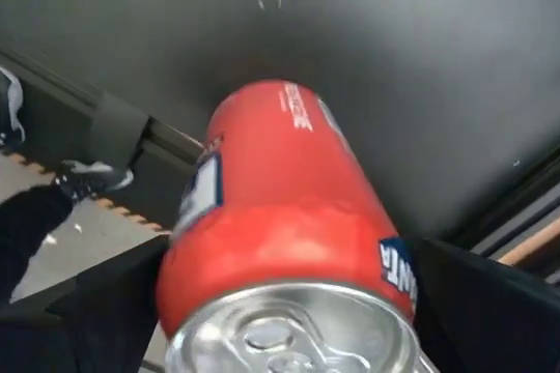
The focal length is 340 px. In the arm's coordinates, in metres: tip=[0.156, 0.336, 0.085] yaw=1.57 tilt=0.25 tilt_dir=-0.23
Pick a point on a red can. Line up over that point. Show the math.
Red can: pixel (289, 249)
Spot straight below the gripper: (297, 245)
Gap right in the image ~ -0.004 m
Gap up in the image ~ 0.027 m
Image right, in the arm's axes = (cos(yaw), sin(yaw)) = (cos(1.57), sin(1.57)) = (0.001, 1.000)
Image up, in the arm's axes = (-sin(yaw), cos(yaw)) = (-1.000, 0.001)
Move = gap right * image right + gap up * image up = -0.004 * (0.001, 1.000) + 0.027 * (-1.000, 0.001) = (-0.027, -0.004) m
New position = tip + move = (0.156, 0.336) + (-0.027, -0.004) = (0.129, 0.332) m
Length of the move = sqrt((-0.027)**2 + (-0.004)**2) = 0.027 m
Lined up before the move (within 0.02 m)? 0.027 >= 0.02, so no
